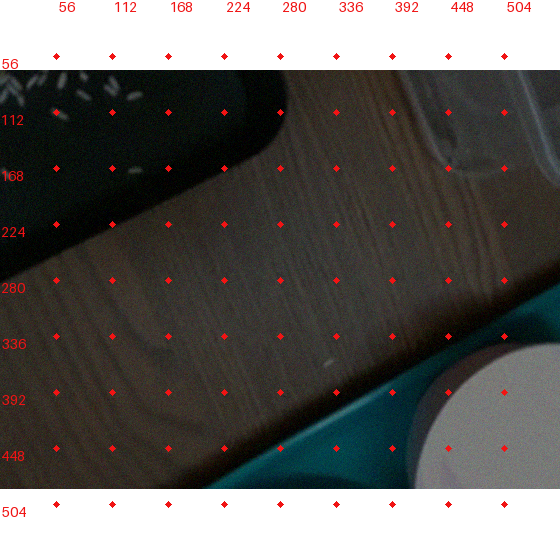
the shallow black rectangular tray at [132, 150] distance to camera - 32.0 cm.
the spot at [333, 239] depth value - 34.4 cm.
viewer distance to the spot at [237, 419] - 35.2 cm.
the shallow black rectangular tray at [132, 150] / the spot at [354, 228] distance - 10.3 cm.
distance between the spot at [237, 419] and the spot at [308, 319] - 5.5 cm.
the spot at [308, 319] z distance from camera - 34.9 cm.
